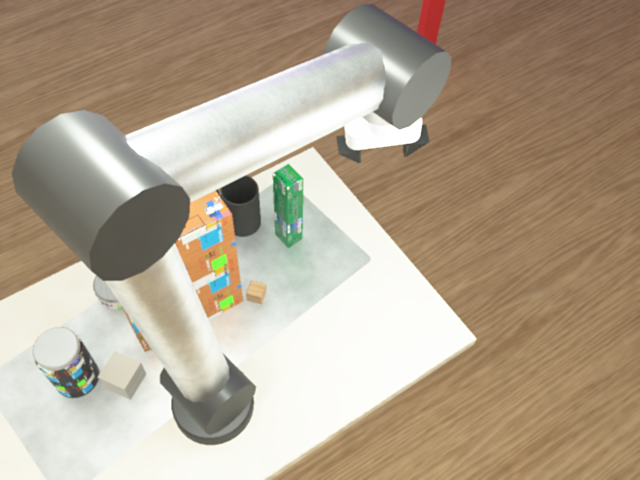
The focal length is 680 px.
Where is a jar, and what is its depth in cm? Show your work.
Pixel: (66, 362)
Edges: (47, 378), (85, 346)
Size in the image = √((85 − 47)² + (378 − 346)²) = 50 px
Real size ≈ 7.6 cm
Distance from the camera = focal length × real size ÷ size in the image = 680 × 7.6 ÷ 50 = 103.4 cm
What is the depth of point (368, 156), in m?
2.56
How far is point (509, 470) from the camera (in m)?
1.94
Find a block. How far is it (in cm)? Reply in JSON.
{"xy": [256, 292], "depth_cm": 126.8}
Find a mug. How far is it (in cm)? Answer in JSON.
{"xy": [245, 212], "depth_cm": 130.1}
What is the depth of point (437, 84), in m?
0.82
